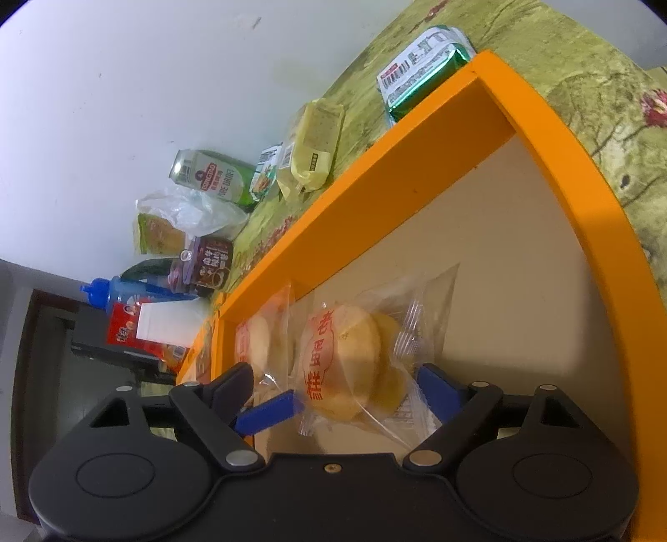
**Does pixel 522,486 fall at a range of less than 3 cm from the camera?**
No.

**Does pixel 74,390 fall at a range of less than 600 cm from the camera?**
Yes.

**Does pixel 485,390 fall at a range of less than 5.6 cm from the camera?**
No.

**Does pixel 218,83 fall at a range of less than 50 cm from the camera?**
Yes.

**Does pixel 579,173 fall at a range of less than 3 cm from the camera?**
No.

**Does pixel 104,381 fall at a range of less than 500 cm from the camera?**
Yes.

